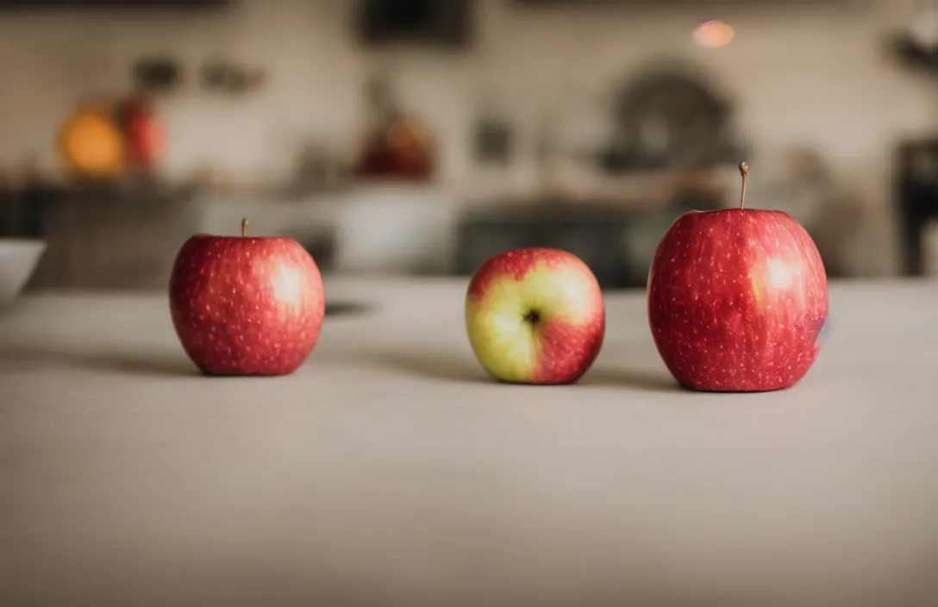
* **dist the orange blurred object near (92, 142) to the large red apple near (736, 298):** 1.1 metres
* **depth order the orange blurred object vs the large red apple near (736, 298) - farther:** the orange blurred object
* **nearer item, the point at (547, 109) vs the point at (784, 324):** the point at (784, 324)
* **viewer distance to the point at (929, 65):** 1.8 metres
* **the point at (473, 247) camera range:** 1.5 metres
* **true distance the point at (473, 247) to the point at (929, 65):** 0.7 metres
